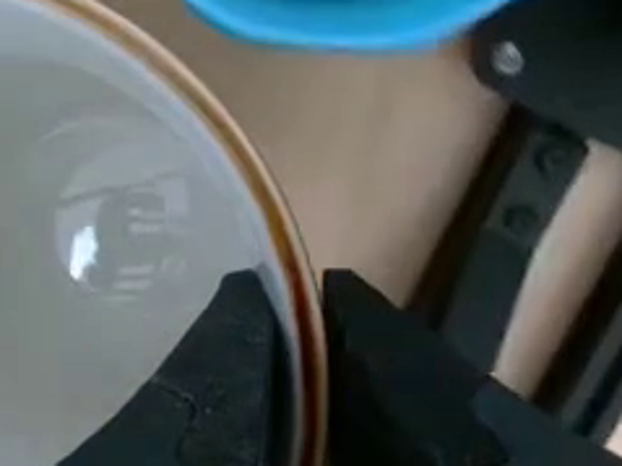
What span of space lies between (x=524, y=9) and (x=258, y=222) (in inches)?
7.26

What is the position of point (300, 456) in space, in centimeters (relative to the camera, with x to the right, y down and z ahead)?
(-0.1, 2.3, 9.2)

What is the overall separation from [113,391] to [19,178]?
38 millimetres

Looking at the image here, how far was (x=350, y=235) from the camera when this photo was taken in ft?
0.907

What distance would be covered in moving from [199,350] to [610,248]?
23.3 cm

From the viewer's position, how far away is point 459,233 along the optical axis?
0.893 ft

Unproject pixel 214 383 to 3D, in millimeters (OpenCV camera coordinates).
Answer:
(-9, 13, 75)

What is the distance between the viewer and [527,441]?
2.66 inches

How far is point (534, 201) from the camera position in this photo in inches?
10.35

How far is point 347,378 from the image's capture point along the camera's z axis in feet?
0.290

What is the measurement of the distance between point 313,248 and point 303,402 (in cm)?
18.5

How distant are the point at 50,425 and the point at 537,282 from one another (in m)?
0.194

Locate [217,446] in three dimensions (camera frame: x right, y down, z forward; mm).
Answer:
(-7, 16, 64)

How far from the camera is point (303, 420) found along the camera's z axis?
0.092 m

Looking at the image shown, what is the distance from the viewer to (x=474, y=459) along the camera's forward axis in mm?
65

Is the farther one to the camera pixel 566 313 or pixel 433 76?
pixel 566 313

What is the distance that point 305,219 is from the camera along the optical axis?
27.3 cm

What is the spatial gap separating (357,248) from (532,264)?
0.058 meters

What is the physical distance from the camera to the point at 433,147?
27.2 cm
